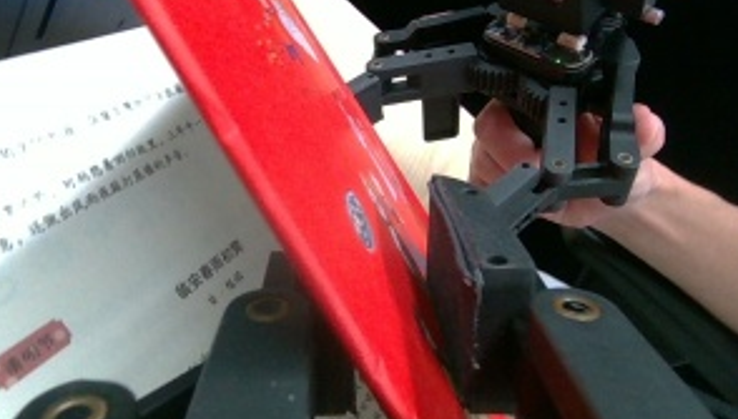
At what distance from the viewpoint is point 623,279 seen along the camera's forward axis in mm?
398

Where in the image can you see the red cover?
(310,174)

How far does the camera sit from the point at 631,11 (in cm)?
22.6

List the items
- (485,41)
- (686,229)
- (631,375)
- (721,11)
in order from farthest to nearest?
1. (721,11)
2. (686,229)
3. (485,41)
4. (631,375)

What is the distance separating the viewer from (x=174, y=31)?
6.0 centimetres

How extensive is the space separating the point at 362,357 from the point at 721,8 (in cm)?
115.1

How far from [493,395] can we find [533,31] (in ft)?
0.64

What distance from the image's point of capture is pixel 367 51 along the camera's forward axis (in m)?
0.45

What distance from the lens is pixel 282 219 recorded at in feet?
0.20

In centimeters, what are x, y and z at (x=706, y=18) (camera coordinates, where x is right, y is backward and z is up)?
(59.7, -98.0, 33.9)

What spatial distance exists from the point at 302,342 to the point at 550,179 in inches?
6.02

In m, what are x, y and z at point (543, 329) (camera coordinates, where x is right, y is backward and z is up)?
(0.021, -0.068, -0.015)

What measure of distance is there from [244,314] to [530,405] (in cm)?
3.9

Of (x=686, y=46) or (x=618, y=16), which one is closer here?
(x=618, y=16)

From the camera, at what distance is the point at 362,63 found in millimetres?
432

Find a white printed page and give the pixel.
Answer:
[21,252]

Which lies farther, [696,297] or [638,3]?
[696,297]

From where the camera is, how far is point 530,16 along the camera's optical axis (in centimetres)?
23.4

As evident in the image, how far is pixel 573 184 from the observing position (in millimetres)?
200
